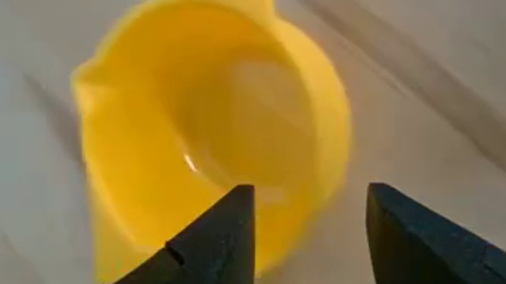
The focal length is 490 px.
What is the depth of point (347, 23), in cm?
14.0
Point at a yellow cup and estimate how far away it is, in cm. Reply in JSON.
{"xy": [212, 102], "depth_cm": 15.7}
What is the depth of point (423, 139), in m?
0.134
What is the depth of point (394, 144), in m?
0.138
